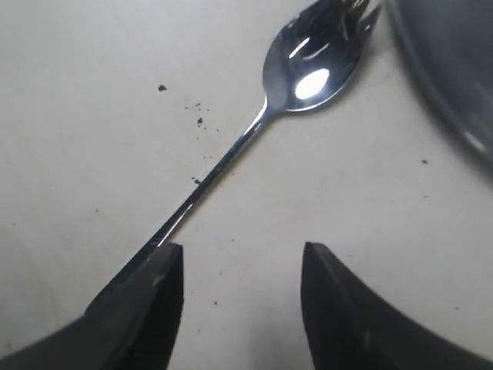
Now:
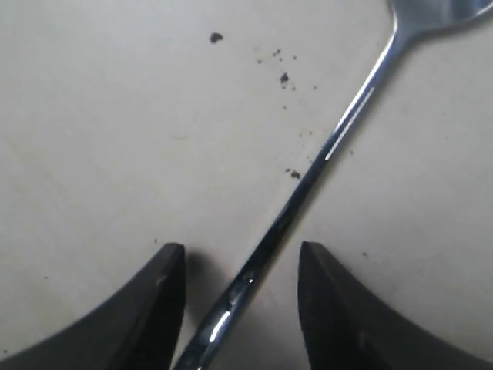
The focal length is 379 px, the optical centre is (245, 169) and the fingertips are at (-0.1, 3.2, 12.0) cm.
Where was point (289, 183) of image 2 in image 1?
[192, 185]
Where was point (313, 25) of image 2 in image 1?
[222, 93]
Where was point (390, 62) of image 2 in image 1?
[262, 123]
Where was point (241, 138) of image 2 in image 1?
[167, 152]
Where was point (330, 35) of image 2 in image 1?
[231, 101]
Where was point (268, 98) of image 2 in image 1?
[188, 131]
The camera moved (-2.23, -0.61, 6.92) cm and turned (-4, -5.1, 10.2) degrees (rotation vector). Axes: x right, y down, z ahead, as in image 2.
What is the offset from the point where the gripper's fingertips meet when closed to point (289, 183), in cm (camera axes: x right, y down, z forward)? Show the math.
Match in image 1: (192, 185)
Lens distortion: small
With the camera's turn undone = (192, 185) rotated by (4, 5.1, -10.2) degrees = (227, 165)
Parallax in x = 227 - 289 = -62 px
Pixels from centre = 227 - 245 = -18 px
Depth = (focal length * move right - pixels from centre * move ahead) / parallax = (379 * (-2.23) - (-18) * 6.92) / (-62) = (-845.17 - (-124.56)) / (-62) = -720.61 / (-62) = 11.6 cm
Right of the camera = (x - centre x) * depth / focal length = (289 - 245) * 11.6 / 379 = 1.3 cm
Down from the camera = (y - centre y) * depth / focal length = (183 - 169) * 11.6 / 379 = 0.4 cm
From the fingertips = (right, down, depth) - fingertips = (1.3, 0.4, 11.6) - (-0.1, 3.2, 12.0) = (1.4, -2.8, -0.4) cm
Between the fingers? no
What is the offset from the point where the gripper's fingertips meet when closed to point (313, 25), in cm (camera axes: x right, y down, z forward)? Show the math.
Match in image 1: (222, 93)
Lens distortion: small
With the camera's turn undone = (222, 93) rotated by (4, 5.1, -10.2) degrees = (240, 68)
Parallax in x = 240 - 313 = -73 px
Pixels from centre = 240 - 245 = -5 px
Depth = (focal length * move right - pixels from centre * move ahead) / parallax = (379 * (-2.23) - (-5) * 6.92) / (-73) = (-845.17 - (-34.6)) / (-73) = -810.57 / (-73) = 11.1 cm
Right of the camera = (x - centre x) * depth / focal length = (313 - 245) * 11.1 / 379 = 2.0 cm
Down from the camera = (y - centre y) * depth / focal length = (25 - 169) * 11.1 / 379 = -4.2 cm
From the fingertips = (right, down, depth) - fingertips = (2.0, -4.2, 11.1) - (-0.1, 3.2, 12.0) = (2.1, -7.4, -0.9) cm
Between the fingers? no
